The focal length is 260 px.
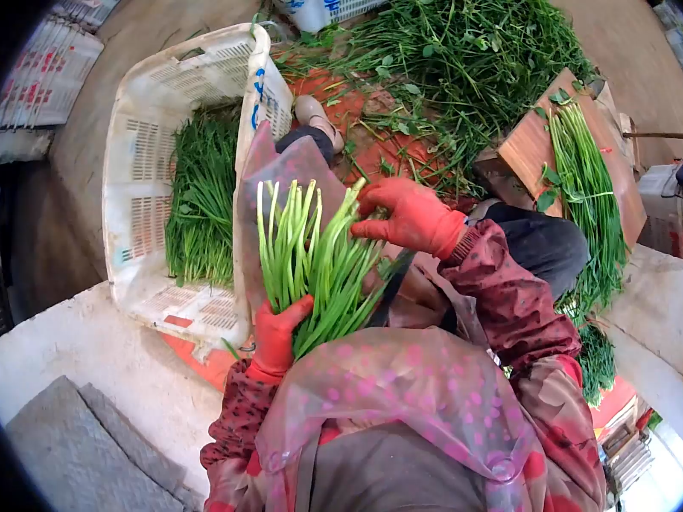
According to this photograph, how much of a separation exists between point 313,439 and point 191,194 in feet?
2.43

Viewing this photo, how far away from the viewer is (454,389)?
20.0 cm

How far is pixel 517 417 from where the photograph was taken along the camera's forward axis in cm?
16.3

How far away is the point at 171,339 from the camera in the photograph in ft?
2.89

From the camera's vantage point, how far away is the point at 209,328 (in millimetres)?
535

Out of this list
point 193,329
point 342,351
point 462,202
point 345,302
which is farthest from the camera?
point 462,202

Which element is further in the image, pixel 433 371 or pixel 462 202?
pixel 462 202

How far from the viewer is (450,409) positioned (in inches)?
7.35

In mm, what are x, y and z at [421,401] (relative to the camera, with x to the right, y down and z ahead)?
(71, 134, 205)

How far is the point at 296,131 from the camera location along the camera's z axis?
23.04 inches

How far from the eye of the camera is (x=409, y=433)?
0.18 m

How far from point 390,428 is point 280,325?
0.18 meters

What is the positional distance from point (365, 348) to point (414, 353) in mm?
56

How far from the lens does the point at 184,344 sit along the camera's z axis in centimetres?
90.9

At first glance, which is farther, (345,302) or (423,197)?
(345,302)

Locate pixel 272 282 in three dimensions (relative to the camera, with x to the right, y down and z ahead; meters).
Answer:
(-0.087, 0.034, 0.323)

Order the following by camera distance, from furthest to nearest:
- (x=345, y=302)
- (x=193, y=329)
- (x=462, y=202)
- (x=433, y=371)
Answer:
(x=462, y=202) → (x=193, y=329) → (x=345, y=302) → (x=433, y=371)

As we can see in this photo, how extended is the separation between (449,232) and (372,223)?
9.3 centimetres

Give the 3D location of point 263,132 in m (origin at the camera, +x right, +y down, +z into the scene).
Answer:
(-0.141, -0.216, 0.414)

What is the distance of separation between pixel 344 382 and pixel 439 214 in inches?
8.03

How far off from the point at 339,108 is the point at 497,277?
666 millimetres

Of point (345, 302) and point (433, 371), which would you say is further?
point (345, 302)

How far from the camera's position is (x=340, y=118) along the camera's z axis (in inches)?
27.55
